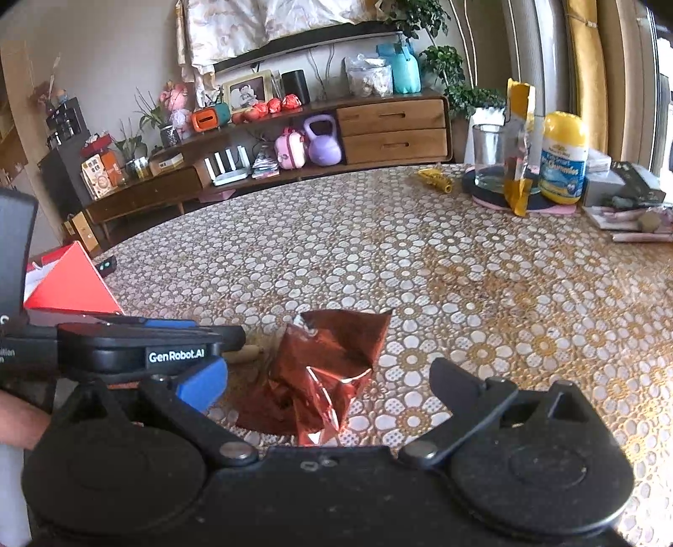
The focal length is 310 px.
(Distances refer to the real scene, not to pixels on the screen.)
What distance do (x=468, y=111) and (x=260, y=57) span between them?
1116mm

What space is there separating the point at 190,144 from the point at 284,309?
1.639 meters

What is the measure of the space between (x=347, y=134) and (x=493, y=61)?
2.819 ft

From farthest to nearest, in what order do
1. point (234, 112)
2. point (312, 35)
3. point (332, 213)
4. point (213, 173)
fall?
1. point (213, 173)
2. point (234, 112)
3. point (312, 35)
4. point (332, 213)

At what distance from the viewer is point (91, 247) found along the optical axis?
1927 mm

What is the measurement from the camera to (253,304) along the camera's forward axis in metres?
0.272

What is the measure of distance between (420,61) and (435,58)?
0.298ft

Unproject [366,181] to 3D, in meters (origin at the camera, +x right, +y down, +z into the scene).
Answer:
(0.052, -0.153, 0.438)

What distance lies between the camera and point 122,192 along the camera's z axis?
169.7 centimetres

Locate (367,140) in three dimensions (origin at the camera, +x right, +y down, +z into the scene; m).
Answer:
(0.169, -0.679, 1.343)

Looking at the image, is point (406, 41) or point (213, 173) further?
point (213, 173)

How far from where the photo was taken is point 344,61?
1.378m

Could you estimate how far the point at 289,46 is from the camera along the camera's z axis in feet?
4.201

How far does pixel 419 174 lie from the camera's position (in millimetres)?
411

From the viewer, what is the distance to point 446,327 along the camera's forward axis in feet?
0.691

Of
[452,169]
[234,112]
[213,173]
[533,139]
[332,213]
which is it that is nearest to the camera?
[332,213]

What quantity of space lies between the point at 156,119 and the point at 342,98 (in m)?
1.161

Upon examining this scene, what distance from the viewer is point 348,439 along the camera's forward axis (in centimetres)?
16.3

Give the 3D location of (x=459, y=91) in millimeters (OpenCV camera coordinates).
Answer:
(585, -888, 1134)

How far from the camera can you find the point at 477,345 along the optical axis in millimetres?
193

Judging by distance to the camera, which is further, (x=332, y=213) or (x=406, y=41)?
(x=406, y=41)

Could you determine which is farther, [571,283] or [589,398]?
[571,283]

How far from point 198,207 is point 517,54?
2.006 meters
